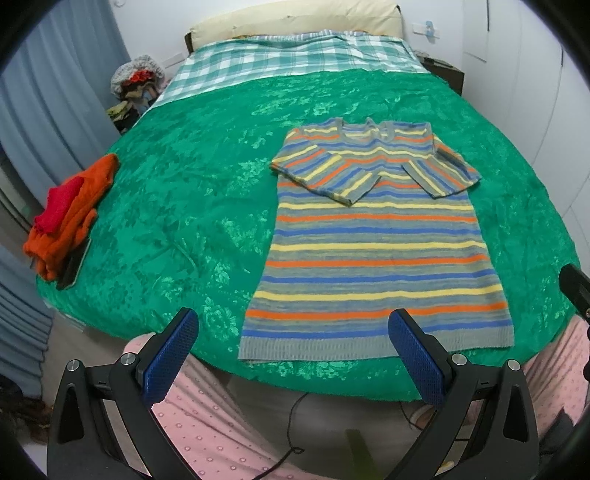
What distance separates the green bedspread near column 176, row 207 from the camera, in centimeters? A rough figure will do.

~45 cm

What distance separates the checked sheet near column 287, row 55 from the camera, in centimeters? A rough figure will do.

~109 cm

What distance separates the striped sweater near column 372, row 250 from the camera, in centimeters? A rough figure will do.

~32 cm

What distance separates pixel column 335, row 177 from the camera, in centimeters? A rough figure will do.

~41 cm

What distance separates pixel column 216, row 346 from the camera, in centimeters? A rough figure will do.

~28 cm

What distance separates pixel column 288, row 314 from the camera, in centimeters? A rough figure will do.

~29 cm

